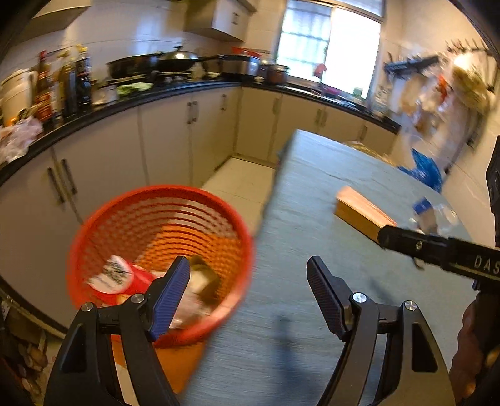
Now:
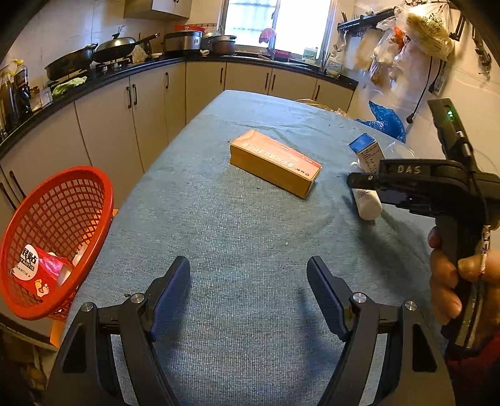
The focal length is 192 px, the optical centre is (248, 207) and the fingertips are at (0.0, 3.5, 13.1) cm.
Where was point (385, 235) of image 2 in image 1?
[426, 281]
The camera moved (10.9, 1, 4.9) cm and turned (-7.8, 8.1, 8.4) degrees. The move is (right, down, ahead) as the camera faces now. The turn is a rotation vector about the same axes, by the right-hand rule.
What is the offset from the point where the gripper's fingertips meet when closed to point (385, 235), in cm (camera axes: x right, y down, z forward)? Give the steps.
Match in image 1: (426, 281)
Lens distortion: too large to triangulate
Depth ≈ 18.3 cm
Right of the camera ≈ 16.2 cm
Down from the camera ≈ 3.3 cm
From the fingertips = (right, down, depth) - fingertips = (16.2, 3.3, 18.3) - (0.0, 3.5, 13.1) = (16.2, -0.2, 5.2) cm
Between the fingers? no
